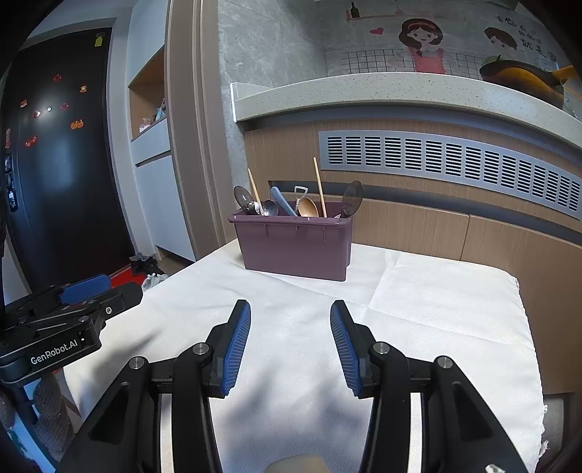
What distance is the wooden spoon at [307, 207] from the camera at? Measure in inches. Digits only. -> 14.7
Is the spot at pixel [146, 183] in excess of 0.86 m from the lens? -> yes
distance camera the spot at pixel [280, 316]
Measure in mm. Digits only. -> 285
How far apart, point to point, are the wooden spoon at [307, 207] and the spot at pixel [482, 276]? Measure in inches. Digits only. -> 13.6
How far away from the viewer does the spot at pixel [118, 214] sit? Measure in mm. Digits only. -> 1374
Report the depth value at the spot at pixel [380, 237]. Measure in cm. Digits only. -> 42.6
